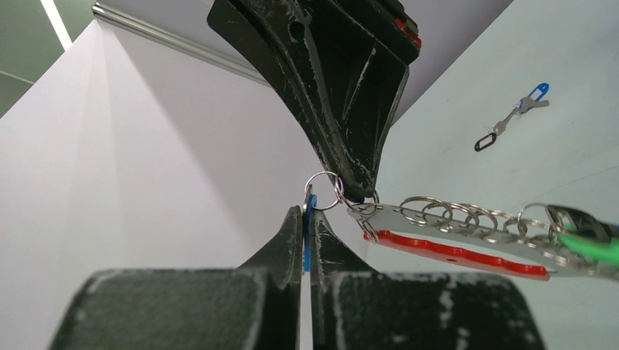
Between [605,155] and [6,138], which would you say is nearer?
[605,155]

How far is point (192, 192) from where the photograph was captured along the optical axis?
764 mm

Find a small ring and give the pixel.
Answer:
(323, 191)

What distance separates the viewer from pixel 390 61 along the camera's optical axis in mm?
163

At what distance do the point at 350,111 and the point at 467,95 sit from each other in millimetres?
603

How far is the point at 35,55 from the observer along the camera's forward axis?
6.534 ft

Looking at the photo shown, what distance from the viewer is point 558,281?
35.4cm

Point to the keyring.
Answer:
(452, 252)

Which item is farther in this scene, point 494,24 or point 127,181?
point 127,181

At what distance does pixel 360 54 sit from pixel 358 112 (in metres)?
0.03

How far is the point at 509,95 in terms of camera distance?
0.53 meters

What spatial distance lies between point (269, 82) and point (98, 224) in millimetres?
679

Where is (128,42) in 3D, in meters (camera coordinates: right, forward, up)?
(-0.511, 0.870, 0.372)

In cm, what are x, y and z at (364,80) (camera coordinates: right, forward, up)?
(2.7, 15.8, 4.8)

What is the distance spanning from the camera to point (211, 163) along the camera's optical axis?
0.81 metres

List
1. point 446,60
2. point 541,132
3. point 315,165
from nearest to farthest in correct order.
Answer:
1. point 541,132
2. point 446,60
3. point 315,165

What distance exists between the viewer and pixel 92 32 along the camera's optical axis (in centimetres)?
84.3

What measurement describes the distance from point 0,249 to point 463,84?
981mm

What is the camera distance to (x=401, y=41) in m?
0.16
